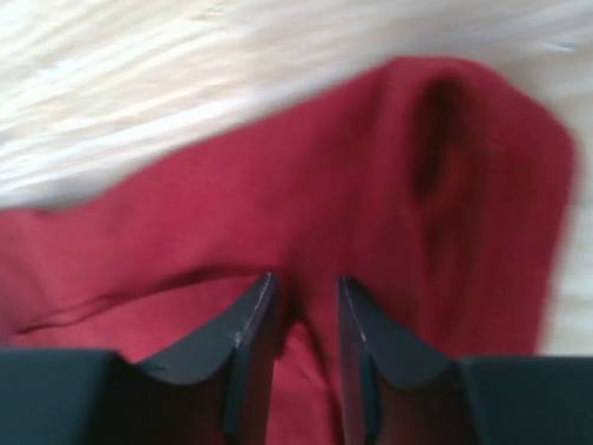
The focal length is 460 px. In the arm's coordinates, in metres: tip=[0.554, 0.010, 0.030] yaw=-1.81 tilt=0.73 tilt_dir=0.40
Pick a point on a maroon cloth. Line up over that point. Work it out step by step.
Maroon cloth: pixel (417, 180)
Spot straight below the gripper: (307, 283)
Gap right in the image: about 0.034 m
Gap up in the image: about 0.038 m
Image right, in the arm's axes = (cos(yaw), sin(yaw)) = (cos(-1.81), sin(-1.81)) = (-0.237, -0.972)
Image up, in the arm's axes = (-sin(yaw), cos(yaw)) = (0.972, -0.237)
Move = gap right * image right + gap up * image up = 0.034 * (-0.237, -0.972) + 0.038 * (0.972, -0.237) = (0.029, -0.042) m
Target = tip + move = (0.554, 0.010) + (0.029, -0.042) = (0.583, -0.032) m
Distance to move = sqrt(0.029^2 + (-0.042)^2) = 0.051 m
Lined up already (within 0.02 m)? 0.051 >= 0.02, so no
